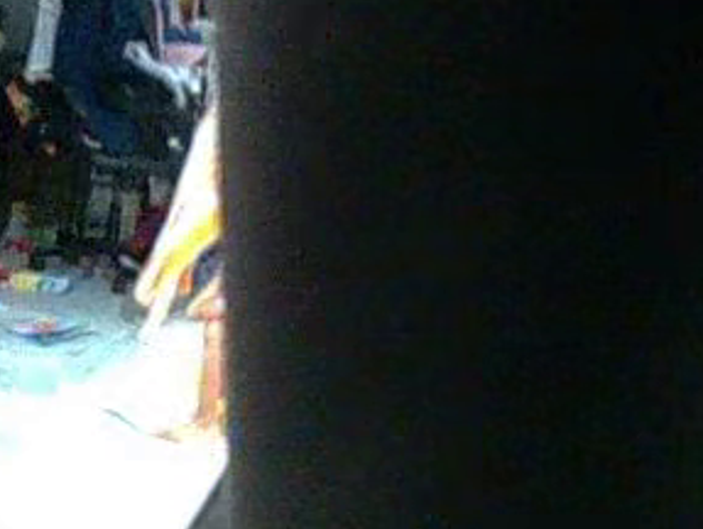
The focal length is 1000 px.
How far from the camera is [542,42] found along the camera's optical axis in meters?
0.05

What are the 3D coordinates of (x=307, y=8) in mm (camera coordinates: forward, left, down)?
(53, 2, -13)

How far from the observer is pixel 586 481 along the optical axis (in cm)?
5.8

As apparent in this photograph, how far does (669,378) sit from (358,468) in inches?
0.73

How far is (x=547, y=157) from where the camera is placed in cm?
5.5

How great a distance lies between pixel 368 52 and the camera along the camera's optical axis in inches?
2.08

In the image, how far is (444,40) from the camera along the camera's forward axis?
53 millimetres

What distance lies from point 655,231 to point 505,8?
0.047 feet

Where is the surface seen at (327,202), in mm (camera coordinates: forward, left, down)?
(56, 1, -3)

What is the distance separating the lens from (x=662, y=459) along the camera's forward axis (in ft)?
0.19

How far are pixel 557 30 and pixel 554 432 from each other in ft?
0.07

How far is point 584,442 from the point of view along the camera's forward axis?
5.8cm

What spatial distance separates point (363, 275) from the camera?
2.25 inches

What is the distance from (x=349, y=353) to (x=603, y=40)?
22 mm

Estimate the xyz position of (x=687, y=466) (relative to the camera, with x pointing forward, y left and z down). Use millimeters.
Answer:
(57, -19, 12)

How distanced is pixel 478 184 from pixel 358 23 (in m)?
0.01

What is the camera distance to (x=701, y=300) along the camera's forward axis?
0.06 metres
